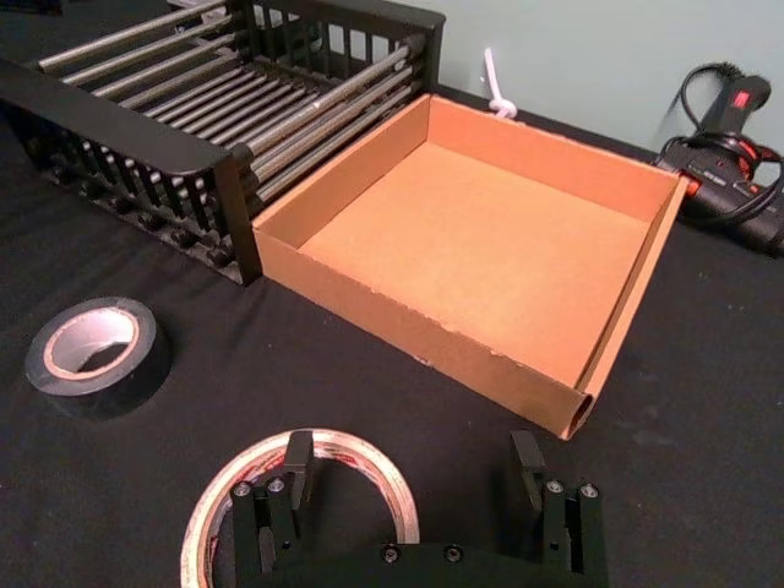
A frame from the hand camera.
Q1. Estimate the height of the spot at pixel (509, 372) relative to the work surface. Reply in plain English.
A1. Its height is 0.03 m.

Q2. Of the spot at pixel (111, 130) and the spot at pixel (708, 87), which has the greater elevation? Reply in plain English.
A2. The spot at pixel (111, 130) is higher.

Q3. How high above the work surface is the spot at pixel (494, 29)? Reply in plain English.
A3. Its height is 0.06 m.

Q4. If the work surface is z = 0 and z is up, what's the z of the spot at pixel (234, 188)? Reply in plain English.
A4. It's 0.07 m up.

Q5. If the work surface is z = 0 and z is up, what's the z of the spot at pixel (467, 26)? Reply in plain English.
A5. Its height is 0.06 m.

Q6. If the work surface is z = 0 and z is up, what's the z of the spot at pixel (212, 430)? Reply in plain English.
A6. Its height is 0.00 m.

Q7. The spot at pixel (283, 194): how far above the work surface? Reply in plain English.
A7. Its height is 0.04 m.

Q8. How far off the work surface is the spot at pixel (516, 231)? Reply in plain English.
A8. Its height is 0.00 m.

